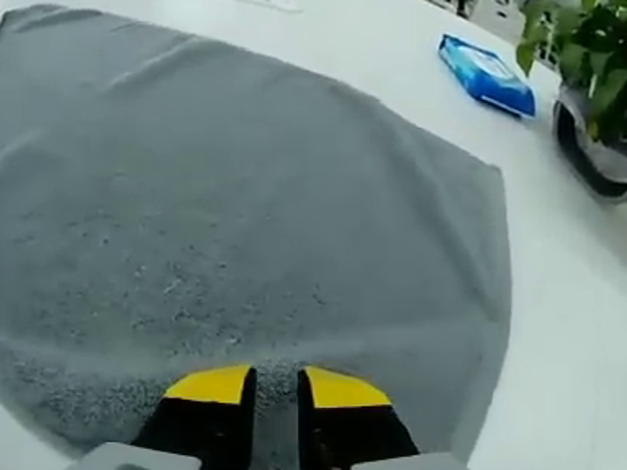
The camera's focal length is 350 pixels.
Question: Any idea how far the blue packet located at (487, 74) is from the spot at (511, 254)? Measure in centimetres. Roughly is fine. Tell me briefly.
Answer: 28 cm or so.

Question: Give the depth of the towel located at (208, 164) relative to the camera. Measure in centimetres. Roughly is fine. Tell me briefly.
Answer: Maybe 20 cm.

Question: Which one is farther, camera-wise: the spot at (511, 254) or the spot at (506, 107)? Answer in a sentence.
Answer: The spot at (506, 107) sits farther back.

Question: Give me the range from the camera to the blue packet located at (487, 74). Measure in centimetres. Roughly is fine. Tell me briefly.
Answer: 37 cm from the camera.

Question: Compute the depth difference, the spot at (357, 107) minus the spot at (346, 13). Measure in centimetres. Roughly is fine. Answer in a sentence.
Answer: My estimate is -20 cm.

